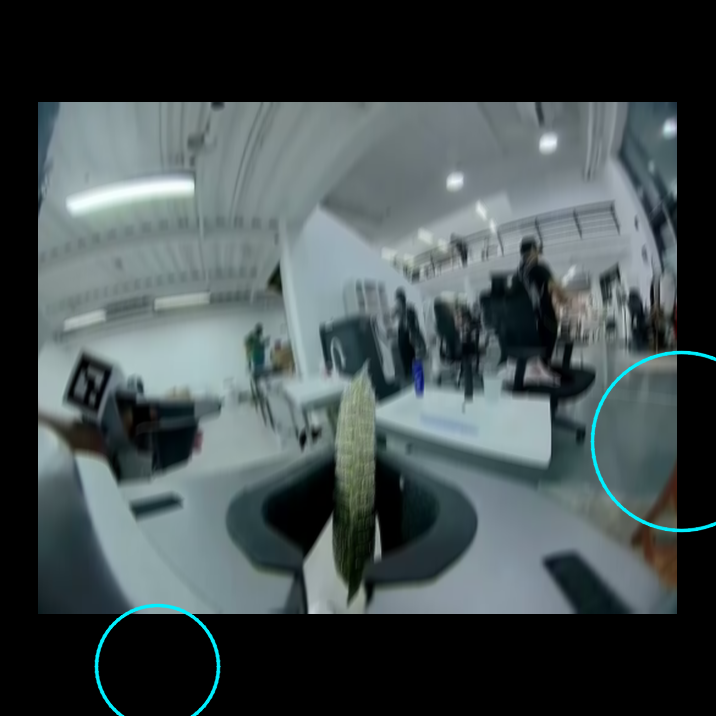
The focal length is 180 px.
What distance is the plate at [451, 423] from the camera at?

0.63 metres

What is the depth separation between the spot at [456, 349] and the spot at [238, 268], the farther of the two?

0.96 metres

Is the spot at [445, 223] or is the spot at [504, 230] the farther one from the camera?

the spot at [445, 223]

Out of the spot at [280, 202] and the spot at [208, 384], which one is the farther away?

the spot at [208, 384]

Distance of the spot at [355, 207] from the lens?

4.93 metres

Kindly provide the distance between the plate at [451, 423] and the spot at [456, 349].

1.79 metres

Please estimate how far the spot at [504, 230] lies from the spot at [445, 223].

1.94 metres

